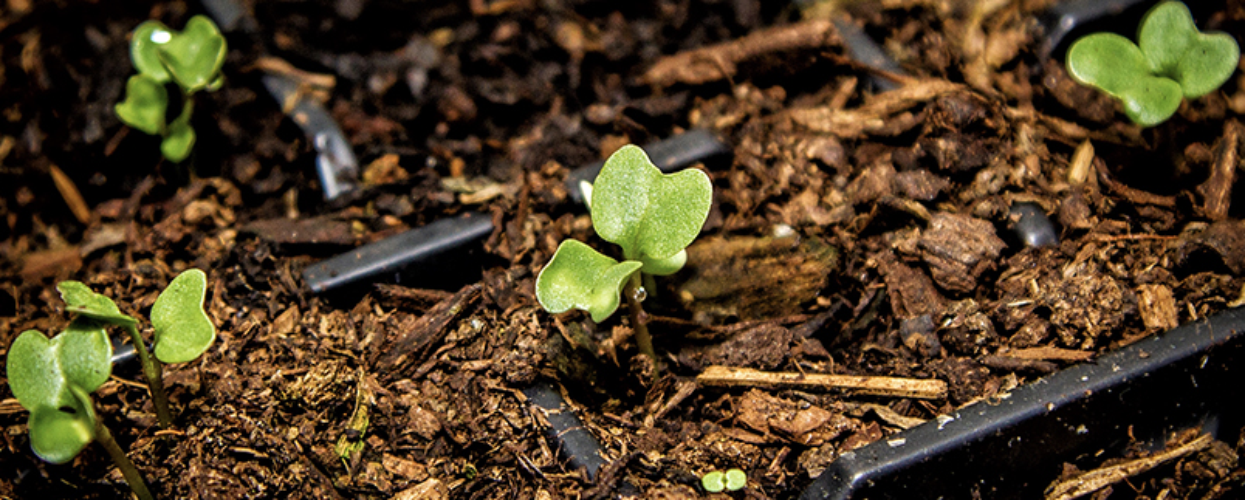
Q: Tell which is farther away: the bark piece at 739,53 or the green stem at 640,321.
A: The bark piece
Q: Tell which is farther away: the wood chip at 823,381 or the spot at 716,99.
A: The spot at 716,99
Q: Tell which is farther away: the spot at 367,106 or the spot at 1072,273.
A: The spot at 367,106
